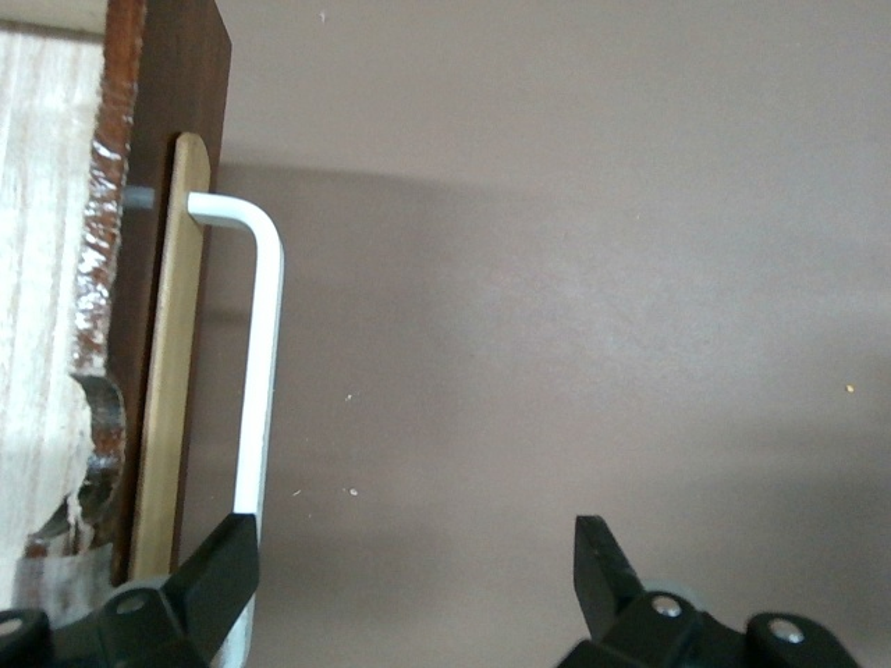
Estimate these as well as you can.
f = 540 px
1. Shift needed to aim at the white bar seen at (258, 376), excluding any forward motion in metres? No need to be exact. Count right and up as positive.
[-0.05, 0.05]
